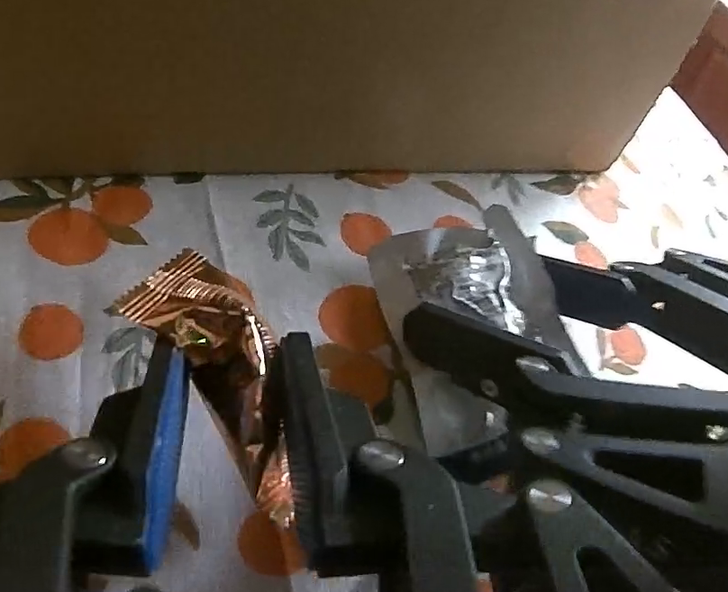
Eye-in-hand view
Prompt: Where along the depth axis is the spot at pixel [367, 4], counting from the camera (centimeters)?
Response: 14.6

Prompt: The spot at pixel [203, 158] and the spot at pixel [437, 186]: which is further from the camera?
Response: spot at pixel [437, 186]

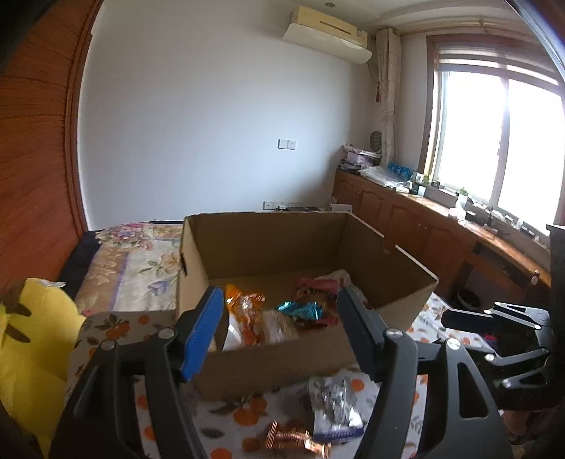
Prompt: Where along the depth axis is the spot at pixel [130, 151], counting from the camera (centimeters)?
Response: 140.4

Prompt: The spot at pixel [235, 262] and the spot at pixel [363, 178]: which is further from the camera?
Response: spot at pixel [363, 178]

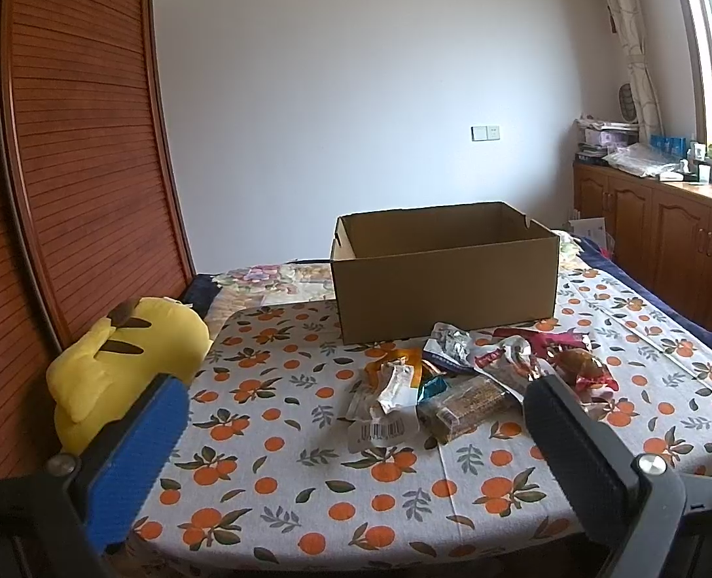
Prompt: Where along the depth axis is the spot at pixel [553, 399], counting from the camera (centimeters)?
Response: 9.5

Prompt: The spot at pixel [427, 399] and the spot at pixel [535, 395]: which is further from the camera?
Response: spot at pixel [427, 399]

